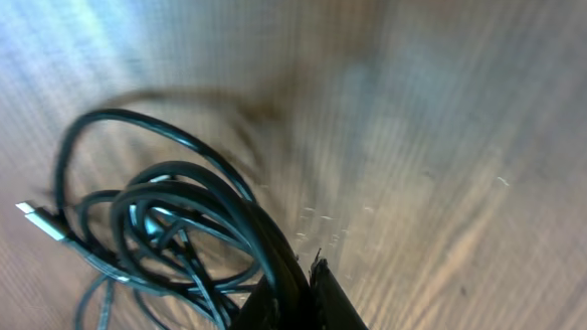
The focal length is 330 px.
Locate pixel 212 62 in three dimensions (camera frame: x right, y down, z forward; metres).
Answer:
(-0.033, -0.041, 0.133)

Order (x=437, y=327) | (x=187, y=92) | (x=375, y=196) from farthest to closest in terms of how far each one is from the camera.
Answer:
1. (x=437, y=327)
2. (x=375, y=196)
3. (x=187, y=92)

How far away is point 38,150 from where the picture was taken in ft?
0.552

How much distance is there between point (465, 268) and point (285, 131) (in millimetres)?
138

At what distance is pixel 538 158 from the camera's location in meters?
0.144

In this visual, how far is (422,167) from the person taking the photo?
0.153 metres

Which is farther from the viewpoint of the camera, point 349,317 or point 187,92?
point 187,92

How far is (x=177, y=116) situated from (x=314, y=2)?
0.077 m

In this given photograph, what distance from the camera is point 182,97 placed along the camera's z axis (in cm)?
14.4

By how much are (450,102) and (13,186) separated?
23.1 cm

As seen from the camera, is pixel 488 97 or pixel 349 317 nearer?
pixel 349 317

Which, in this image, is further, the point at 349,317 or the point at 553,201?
the point at 553,201

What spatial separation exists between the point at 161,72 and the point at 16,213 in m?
0.143

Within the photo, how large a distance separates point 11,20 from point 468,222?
0.743ft

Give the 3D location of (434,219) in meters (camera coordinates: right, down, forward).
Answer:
(0.075, 0.029, 0.171)

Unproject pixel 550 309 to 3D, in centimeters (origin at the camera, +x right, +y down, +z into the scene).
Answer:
(16.9, 9.5, 20.8)

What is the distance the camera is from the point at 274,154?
0.513 ft

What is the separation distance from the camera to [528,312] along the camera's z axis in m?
0.212

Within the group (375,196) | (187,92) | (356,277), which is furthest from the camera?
(356,277)

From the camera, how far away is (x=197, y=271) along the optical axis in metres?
0.181

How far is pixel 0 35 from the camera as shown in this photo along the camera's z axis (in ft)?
0.444

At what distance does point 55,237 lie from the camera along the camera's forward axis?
201 mm

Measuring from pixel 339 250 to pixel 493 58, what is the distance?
0.124 m
